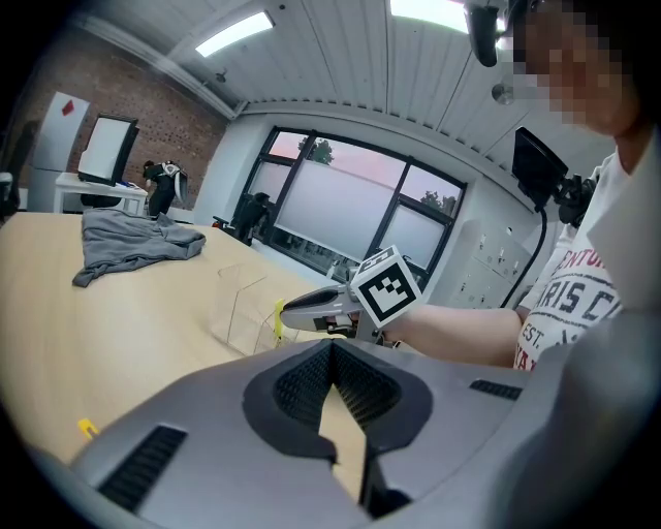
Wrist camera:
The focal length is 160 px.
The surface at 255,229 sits 2.809 m from the camera.
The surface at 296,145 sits 2.538 m from the camera.
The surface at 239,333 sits 0.215 m from the camera.
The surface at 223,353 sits 0.207 m from the camera.
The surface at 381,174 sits 2.233 m from the camera.
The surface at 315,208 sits 2.503 m from the camera.
